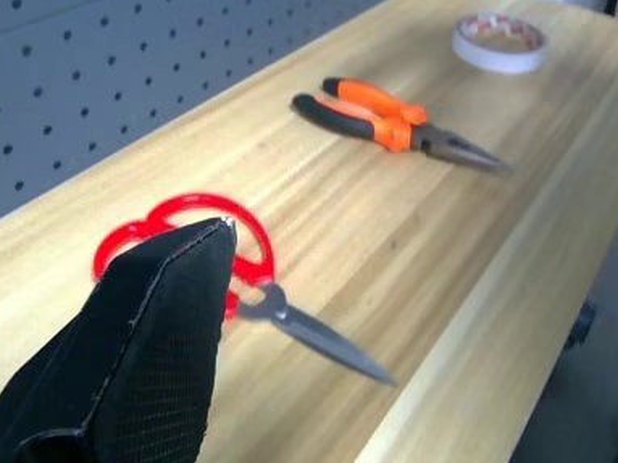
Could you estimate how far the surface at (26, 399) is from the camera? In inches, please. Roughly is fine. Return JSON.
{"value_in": 3}
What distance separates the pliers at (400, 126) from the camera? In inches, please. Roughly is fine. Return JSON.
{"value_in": 17}
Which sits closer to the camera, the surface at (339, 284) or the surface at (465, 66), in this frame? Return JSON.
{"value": "surface at (339, 284)"}
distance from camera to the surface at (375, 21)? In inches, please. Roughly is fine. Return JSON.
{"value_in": 22}
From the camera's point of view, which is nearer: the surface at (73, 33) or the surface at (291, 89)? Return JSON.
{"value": "surface at (73, 33)"}
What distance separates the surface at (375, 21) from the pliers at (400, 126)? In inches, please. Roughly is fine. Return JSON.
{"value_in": 8}
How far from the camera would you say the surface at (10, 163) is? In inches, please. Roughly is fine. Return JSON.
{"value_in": 14}
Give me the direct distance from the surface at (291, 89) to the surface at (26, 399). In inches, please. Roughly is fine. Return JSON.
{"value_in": 17}
